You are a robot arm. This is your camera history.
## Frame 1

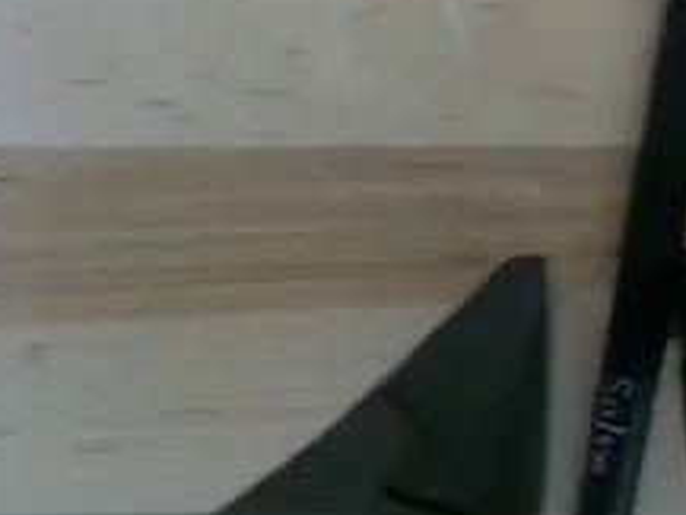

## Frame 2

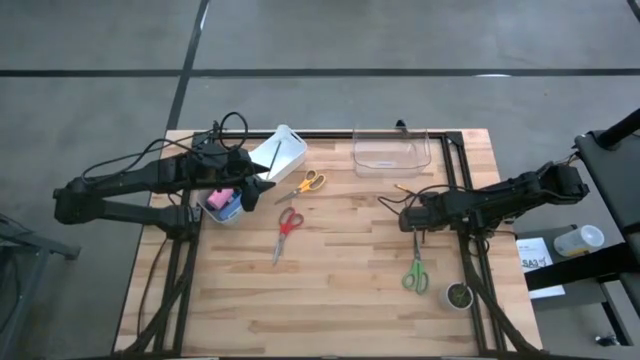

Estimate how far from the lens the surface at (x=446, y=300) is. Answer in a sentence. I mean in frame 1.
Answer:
The distance from the camera to the surface at (x=446, y=300) is 0.117 m.
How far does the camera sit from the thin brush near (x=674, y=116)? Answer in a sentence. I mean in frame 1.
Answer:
Seen from the camera, the thin brush near (x=674, y=116) lies at a depth of 0.101 m.
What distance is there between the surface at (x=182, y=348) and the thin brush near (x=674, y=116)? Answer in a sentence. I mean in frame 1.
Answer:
In the real scene, the surface at (x=182, y=348) and the thin brush near (x=674, y=116) are separated by 0.061 m, point to point.
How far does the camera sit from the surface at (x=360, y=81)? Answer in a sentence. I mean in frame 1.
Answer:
The z-distance from the camera to the surface at (x=360, y=81) is 0.111 m.
